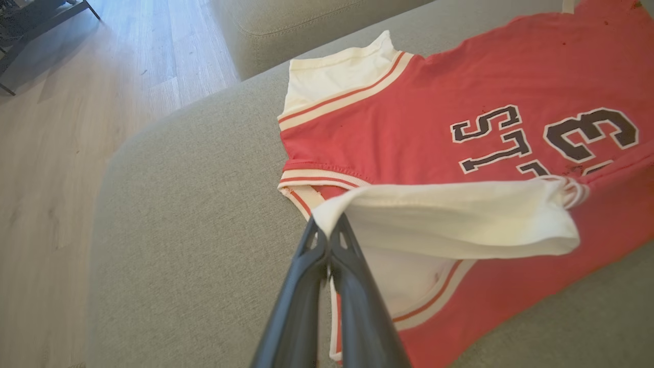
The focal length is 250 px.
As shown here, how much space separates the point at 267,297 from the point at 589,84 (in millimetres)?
360

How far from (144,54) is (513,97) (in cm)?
146.6

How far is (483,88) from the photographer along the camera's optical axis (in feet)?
0.823

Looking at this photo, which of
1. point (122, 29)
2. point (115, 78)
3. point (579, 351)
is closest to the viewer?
point (579, 351)

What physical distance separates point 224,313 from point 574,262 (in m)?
0.253

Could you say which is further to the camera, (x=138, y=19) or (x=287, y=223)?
(x=138, y=19)

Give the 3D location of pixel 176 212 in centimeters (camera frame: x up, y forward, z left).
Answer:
(-3.6, 24.8, 14.9)

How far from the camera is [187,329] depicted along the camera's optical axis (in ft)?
0.631

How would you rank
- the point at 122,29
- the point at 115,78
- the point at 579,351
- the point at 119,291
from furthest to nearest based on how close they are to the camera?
the point at 122,29 > the point at 115,78 > the point at 119,291 > the point at 579,351

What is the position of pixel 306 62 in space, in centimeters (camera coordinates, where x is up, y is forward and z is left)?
(15.3, 33.5, 2.6)

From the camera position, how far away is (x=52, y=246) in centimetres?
71.3

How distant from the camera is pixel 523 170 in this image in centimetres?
20.1

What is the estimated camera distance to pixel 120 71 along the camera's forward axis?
1.108m

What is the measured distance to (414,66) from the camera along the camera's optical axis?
0.885ft

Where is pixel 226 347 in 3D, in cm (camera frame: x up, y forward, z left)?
(-12.6, 18.1, 7.3)

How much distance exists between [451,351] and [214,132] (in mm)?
304

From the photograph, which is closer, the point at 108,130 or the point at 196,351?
the point at 196,351

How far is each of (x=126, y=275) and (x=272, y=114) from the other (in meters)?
0.218

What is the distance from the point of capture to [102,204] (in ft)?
0.945

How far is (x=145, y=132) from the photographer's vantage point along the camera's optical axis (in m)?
0.340

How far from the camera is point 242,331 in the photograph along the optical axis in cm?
18.3

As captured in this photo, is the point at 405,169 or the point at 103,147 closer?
the point at 405,169

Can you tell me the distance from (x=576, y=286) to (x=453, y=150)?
130 mm
